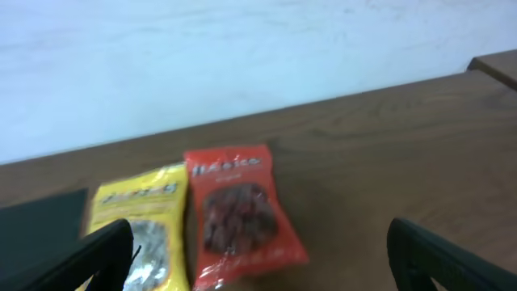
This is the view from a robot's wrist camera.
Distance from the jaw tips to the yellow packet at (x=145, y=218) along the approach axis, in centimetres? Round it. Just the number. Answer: 15
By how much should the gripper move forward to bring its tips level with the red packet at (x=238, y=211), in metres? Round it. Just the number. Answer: 0.16
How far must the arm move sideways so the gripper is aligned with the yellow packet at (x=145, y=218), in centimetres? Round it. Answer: left 12
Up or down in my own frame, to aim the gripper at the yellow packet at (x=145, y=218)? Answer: down
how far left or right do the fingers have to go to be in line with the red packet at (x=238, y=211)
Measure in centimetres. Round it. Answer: left 2
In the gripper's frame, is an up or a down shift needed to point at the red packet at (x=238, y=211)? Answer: down
